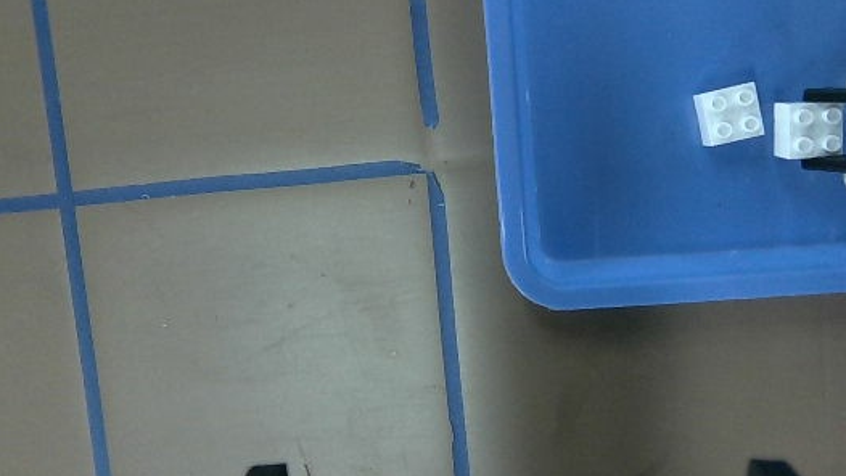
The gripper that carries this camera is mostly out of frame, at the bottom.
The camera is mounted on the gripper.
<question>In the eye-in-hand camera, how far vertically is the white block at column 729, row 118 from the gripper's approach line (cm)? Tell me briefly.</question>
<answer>Offset is 7.5 cm up.</answer>
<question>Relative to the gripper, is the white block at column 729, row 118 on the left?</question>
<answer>No</answer>
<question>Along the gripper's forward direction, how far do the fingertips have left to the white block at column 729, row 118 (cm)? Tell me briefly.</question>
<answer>Approximately 29.3 cm.</answer>
